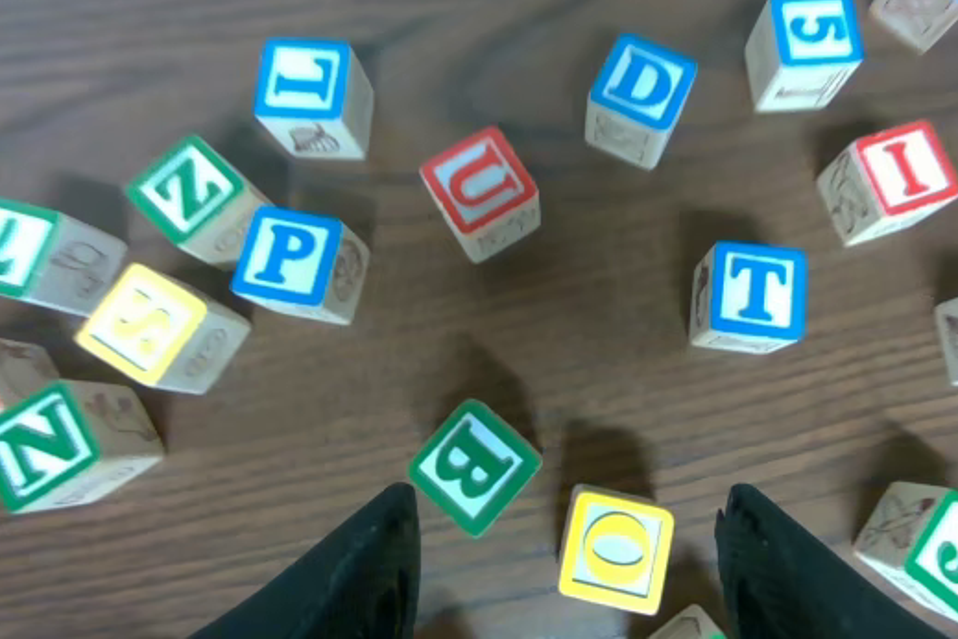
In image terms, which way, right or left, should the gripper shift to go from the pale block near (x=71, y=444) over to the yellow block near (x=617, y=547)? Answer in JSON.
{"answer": "right"}
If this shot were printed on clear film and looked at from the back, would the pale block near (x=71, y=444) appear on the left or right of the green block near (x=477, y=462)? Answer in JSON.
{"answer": "right"}
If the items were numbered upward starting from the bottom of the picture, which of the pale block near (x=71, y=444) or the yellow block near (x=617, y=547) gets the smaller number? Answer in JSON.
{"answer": "the yellow block"}
